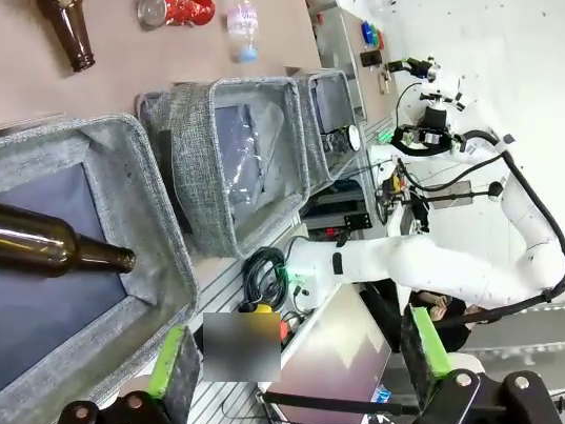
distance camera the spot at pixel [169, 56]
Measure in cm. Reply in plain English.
The spot at pixel [169, 56] has a depth from the camera of 50.6 cm.
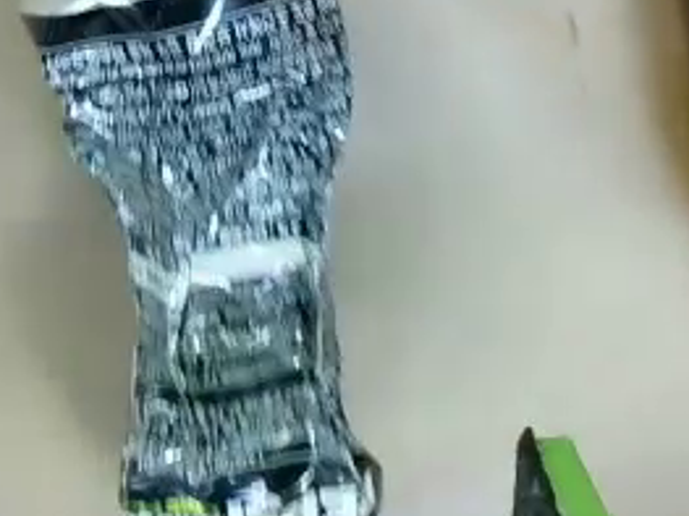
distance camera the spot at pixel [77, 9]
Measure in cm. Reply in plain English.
The spot at pixel [77, 9] has a depth from the camera of 14.5 cm.
